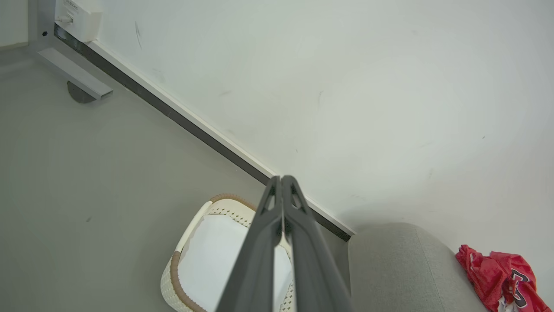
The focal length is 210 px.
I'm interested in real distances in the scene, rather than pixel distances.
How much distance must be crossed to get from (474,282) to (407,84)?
54.6 centimetres

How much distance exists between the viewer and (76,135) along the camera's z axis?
0.48m

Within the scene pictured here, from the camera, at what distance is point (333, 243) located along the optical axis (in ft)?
2.77

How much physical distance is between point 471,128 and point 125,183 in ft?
2.93

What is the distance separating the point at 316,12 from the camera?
0.46 metres

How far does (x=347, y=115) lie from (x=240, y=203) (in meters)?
0.38

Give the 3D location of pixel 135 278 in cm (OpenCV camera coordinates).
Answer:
(-27.8, 22.2, 40.2)

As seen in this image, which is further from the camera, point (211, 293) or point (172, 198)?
point (172, 198)

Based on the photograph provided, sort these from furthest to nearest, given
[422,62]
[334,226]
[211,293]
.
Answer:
1. [334,226]
2. [422,62]
3. [211,293]

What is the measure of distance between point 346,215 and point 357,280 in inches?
10.38

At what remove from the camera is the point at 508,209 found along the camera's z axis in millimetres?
677

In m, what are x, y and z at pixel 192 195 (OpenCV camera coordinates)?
(-0.236, 0.085, 0.586)

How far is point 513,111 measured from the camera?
0.50 meters

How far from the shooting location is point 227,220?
0.51 metres

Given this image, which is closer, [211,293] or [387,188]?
[211,293]

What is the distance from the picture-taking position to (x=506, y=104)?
0.50 metres

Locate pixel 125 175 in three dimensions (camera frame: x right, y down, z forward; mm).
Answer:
(-365, 26, 500)

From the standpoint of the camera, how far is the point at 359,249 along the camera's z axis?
26.73 inches

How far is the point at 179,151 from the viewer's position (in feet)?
2.11

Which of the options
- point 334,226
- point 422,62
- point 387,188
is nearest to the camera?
point 422,62

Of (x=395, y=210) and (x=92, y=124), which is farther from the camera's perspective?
(x=395, y=210)

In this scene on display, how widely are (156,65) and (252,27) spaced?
0.30 meters

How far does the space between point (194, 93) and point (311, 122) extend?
0.36 metres
